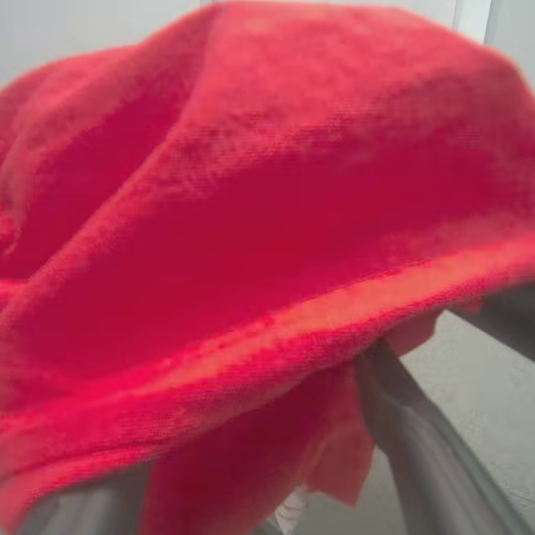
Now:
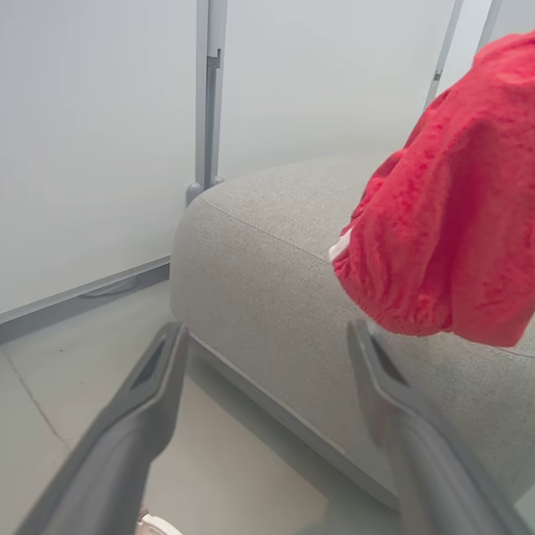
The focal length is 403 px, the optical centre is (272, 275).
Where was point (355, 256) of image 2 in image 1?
moved
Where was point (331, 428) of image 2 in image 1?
out of view
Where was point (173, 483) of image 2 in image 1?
out of view
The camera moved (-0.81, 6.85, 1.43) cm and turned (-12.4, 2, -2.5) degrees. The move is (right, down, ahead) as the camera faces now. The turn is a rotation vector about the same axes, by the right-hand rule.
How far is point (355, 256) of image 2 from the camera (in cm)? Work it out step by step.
Same point in image 1: it moved, so can't triangulate
Depth ≈ 21.1 cm
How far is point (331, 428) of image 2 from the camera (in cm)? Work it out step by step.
Same point in image 1: out of view, so can't triangulate
Depth ≈ 48.0 cm
